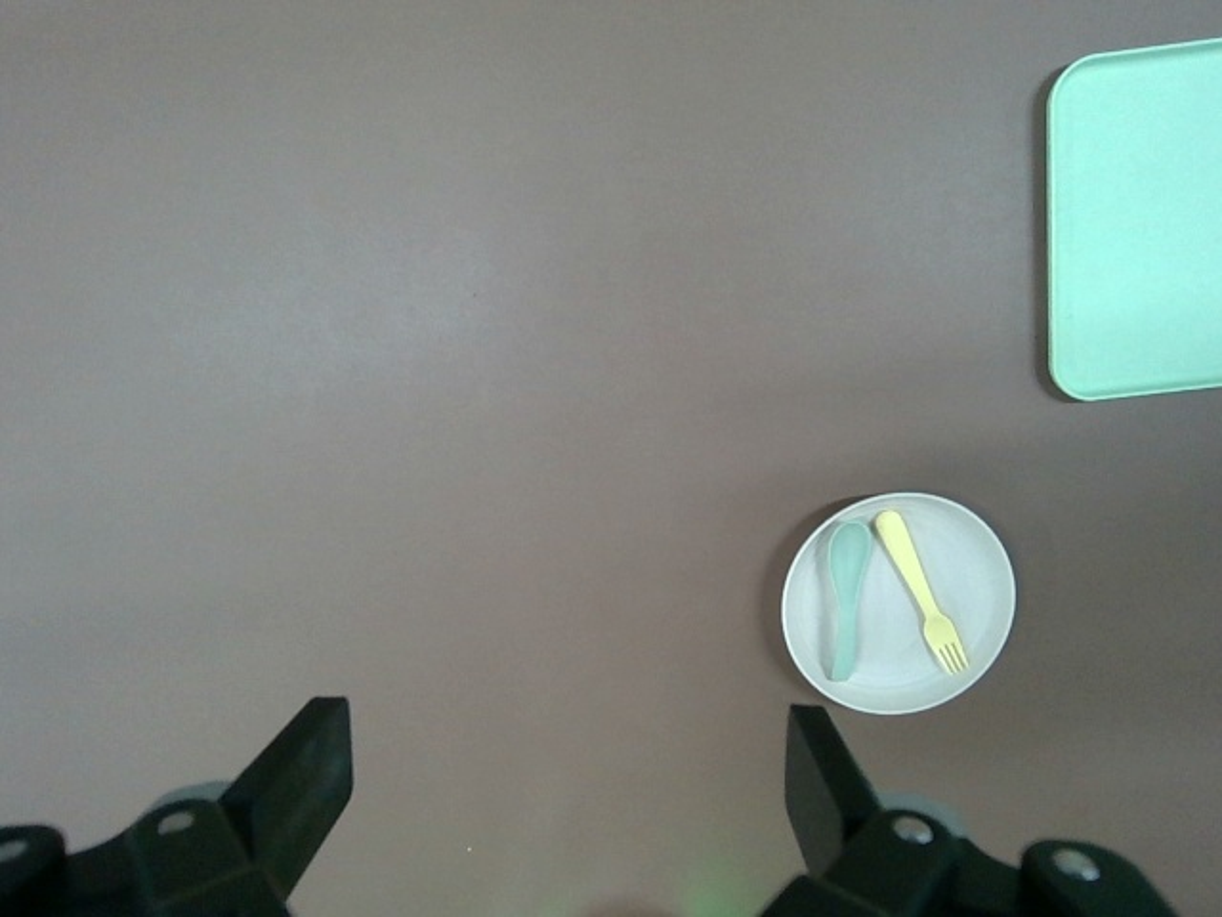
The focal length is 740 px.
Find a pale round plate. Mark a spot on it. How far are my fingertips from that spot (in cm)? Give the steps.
Where the fingertips would meet: pixel (570, 746), depth ≈ 16.4 cm
Pale round plate: pixel (898, 677), depth ≈ 65.5 cm
Ahead = object depth − fingertip depth = 65.5 − 16.4 = 49.1 cm
Right of the fingertips ≈ 26.0 cm
Down from the fingertips ≈ 12.5 cm
Total distance = √(ahead² + right² + down²) = √(49.1² + 26.0² + 12.5²) = 56.9 cm
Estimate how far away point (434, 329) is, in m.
0.61
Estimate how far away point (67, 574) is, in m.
0.65
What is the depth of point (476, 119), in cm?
58.3
